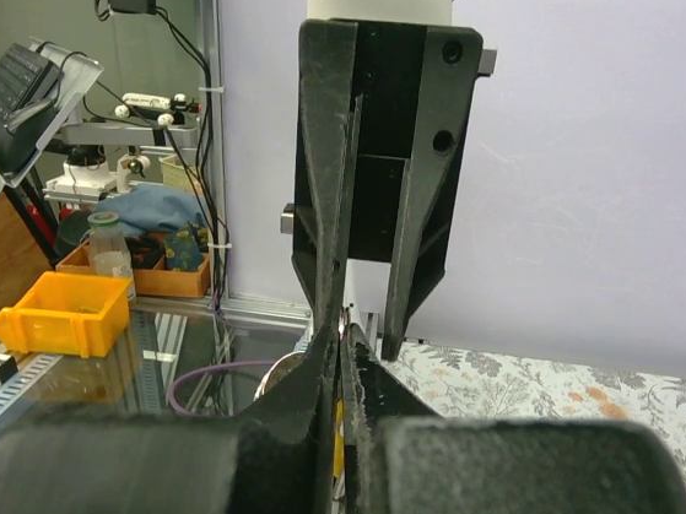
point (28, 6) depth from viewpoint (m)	2.188
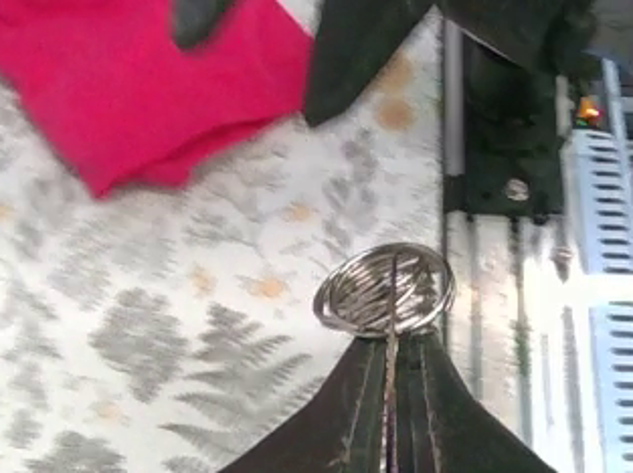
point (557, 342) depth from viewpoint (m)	0.477
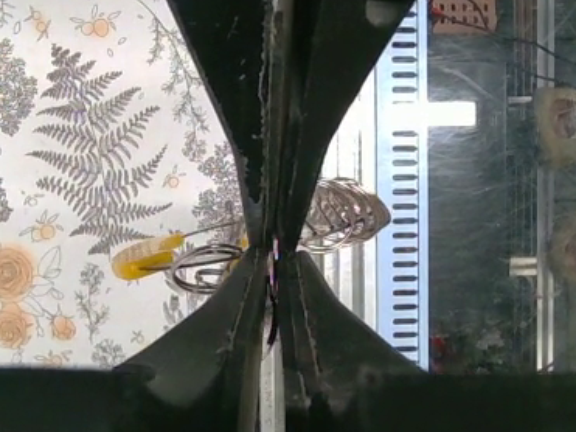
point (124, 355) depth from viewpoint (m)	0.081
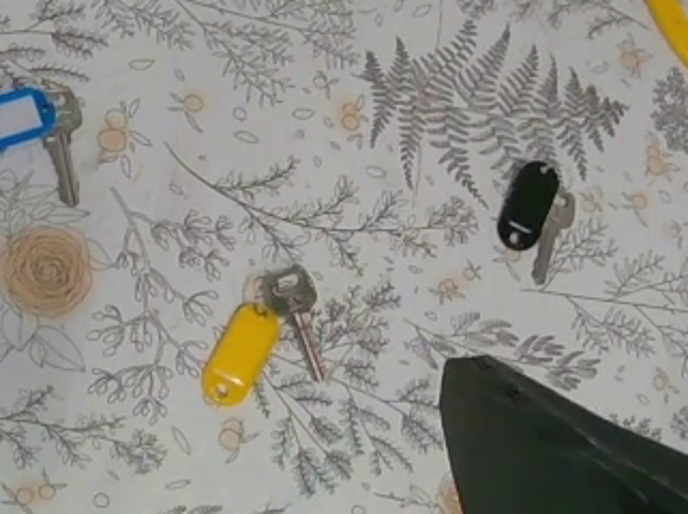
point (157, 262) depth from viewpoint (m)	0.358
